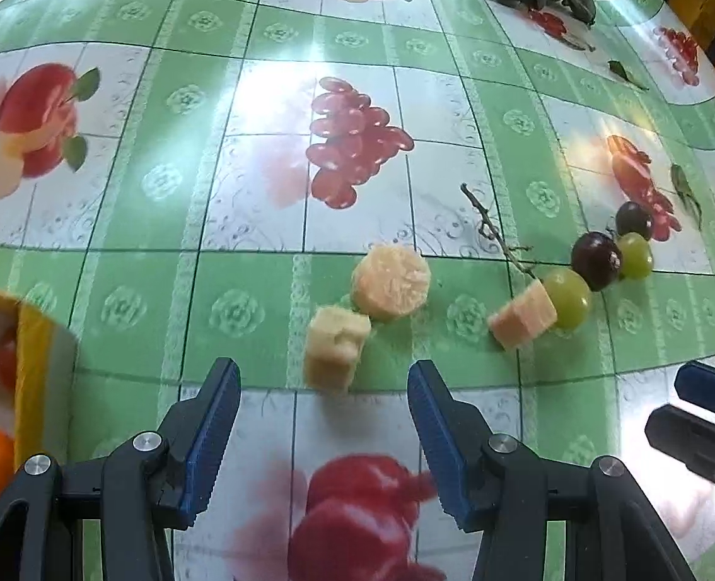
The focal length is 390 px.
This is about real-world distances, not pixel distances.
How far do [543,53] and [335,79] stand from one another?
19.5 centimetres

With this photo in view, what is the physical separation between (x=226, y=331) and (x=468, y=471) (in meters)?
0.109

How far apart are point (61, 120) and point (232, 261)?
14.0cm

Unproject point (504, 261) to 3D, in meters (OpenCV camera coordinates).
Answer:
(0.070, -0.013, 0.176)

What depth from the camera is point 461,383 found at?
6.04 inches

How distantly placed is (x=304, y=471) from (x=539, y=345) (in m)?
0.115

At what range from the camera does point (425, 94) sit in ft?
0.693

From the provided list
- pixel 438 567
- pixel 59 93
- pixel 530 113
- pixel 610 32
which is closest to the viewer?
pixel 438 567

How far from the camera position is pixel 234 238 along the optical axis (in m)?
0.164

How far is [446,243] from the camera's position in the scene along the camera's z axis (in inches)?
6.87

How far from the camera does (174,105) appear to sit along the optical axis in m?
0.184

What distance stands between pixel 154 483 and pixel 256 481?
7.2cm

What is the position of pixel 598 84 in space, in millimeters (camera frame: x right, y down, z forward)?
(216, -175, 257)

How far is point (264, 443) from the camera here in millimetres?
136

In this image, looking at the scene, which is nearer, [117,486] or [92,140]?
[117,486]

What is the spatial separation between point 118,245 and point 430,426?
0.504 ft

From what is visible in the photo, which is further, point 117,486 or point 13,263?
point 13,263

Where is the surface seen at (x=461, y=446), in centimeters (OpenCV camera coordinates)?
(2.4, 3.6, 8.2)

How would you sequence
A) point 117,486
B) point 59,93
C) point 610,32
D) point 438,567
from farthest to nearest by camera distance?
point 610,32, point 59,93, point 438,567, point 117,486

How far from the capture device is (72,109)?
0.159m

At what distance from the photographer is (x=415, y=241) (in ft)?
0.567

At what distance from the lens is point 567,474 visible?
0.073 m

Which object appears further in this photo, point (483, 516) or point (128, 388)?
point (128, 388)
